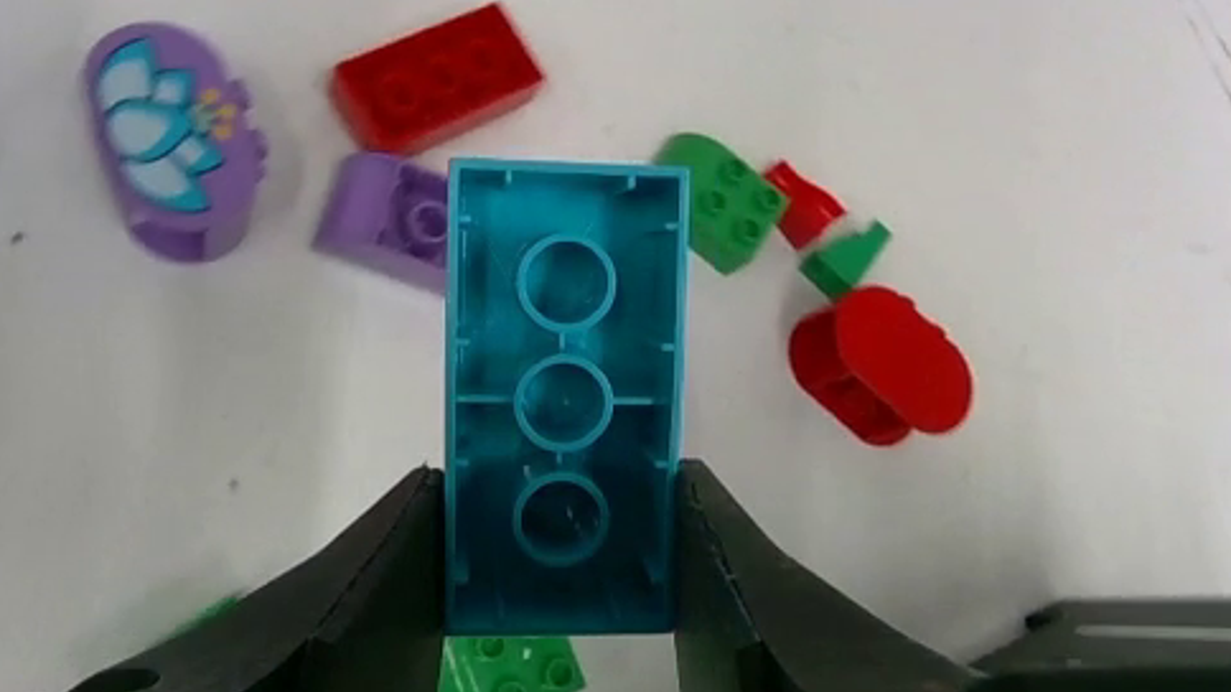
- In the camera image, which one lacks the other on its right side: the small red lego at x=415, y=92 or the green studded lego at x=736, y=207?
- the green studded lego
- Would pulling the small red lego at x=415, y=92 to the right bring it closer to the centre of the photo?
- yes
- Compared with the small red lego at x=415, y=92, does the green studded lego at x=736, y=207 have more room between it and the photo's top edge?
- yes
